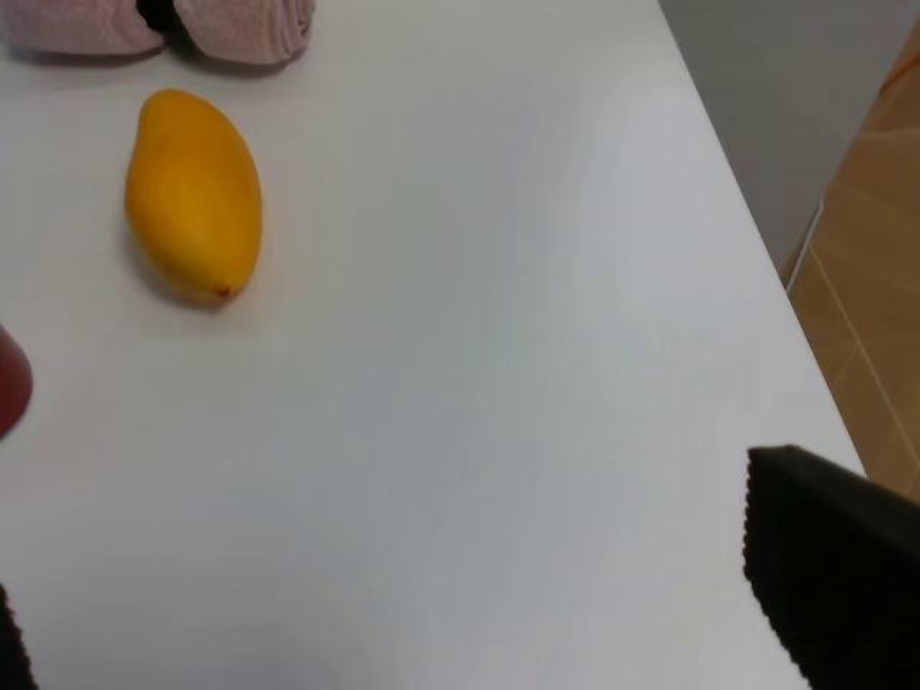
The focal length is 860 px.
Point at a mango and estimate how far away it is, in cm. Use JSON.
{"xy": [193, 193], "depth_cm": 38.1}
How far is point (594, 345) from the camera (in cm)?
39.5
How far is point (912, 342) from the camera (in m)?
1.47
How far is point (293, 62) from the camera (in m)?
0.53
